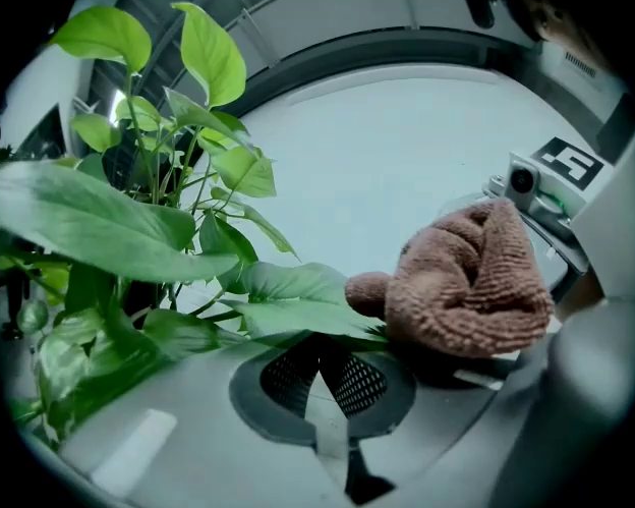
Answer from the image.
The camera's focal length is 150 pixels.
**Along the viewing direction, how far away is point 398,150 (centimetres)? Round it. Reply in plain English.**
Approximately 43 cm.

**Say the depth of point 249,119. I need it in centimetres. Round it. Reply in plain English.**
Roughly 132 cm.

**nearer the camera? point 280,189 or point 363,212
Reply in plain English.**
Pretty sure it's point 363,212.

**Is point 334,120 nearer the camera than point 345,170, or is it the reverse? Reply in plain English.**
Point 345,170, I think.

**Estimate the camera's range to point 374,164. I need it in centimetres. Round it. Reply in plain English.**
Looks like 45 cm.

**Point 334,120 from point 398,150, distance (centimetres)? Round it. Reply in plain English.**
Somewhere around 43 cm.

